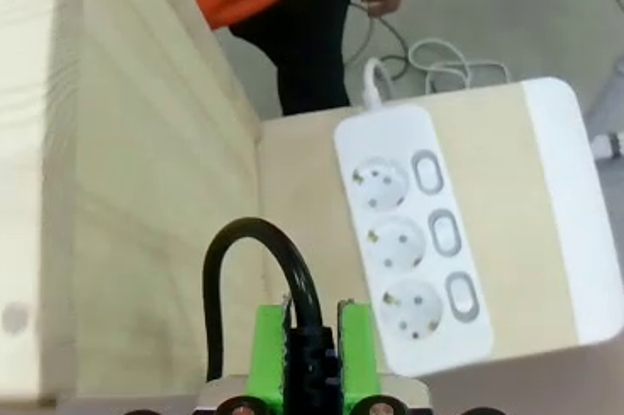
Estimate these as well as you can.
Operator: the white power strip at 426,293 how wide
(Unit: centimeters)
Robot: ~6.8 cm.
